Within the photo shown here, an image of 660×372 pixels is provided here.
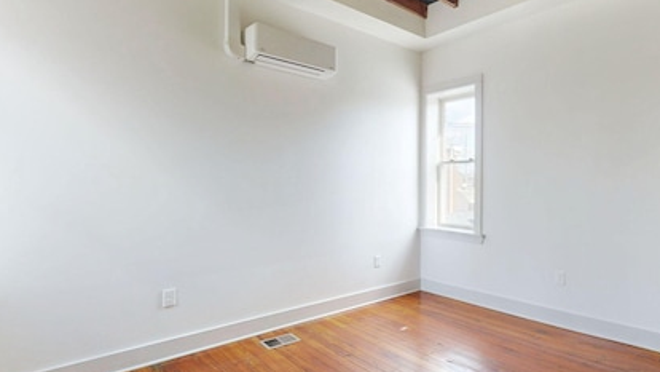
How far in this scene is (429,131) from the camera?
437 centimetres

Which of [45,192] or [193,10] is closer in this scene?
[45,192]

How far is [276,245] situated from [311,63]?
1.50 metres

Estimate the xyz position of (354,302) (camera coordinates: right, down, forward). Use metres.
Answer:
(0.26, 1.11, 3.82)

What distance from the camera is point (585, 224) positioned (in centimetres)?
294

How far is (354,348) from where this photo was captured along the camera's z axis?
2887 mm

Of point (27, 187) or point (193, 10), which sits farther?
point (193, 10)

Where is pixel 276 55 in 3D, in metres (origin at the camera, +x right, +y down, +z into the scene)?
(-0.38, -0.98, 3.10)

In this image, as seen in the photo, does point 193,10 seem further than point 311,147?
No

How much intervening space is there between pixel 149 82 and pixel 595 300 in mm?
3576

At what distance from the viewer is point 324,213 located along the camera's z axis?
143 inches

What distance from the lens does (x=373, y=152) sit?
156 inches

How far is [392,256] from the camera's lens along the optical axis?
163 inches

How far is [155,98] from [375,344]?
7.49 ft

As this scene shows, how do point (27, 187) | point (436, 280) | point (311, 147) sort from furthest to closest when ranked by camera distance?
point (436, 280) → point (311, 147) → point (27, 187)

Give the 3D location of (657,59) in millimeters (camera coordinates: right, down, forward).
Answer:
(2296, -882, 2545)

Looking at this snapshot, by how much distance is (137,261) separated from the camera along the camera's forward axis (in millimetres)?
2758

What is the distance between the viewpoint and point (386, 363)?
264 cm

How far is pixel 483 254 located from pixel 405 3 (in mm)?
2481

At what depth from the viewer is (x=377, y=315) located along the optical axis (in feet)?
11.7

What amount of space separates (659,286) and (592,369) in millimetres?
809

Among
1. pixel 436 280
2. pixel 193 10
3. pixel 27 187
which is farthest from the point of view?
pixel 436 280

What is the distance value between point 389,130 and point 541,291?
2074 mm
